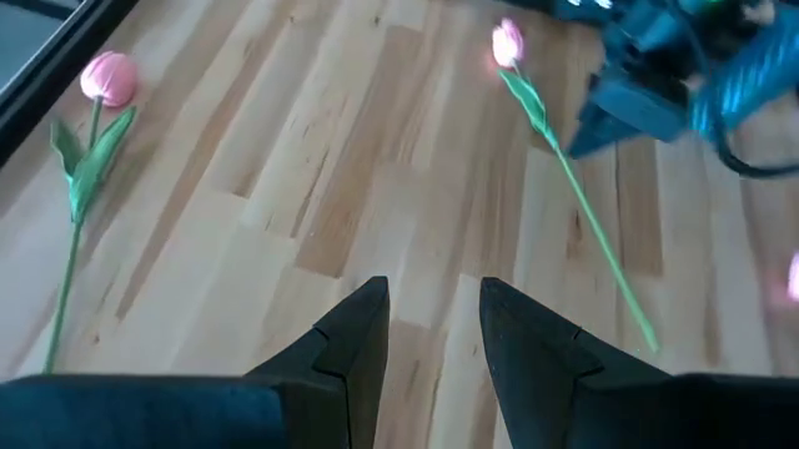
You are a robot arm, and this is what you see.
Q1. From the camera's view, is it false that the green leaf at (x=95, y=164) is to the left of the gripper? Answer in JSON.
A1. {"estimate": "no"}

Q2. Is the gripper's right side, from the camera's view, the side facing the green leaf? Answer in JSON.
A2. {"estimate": "no"}

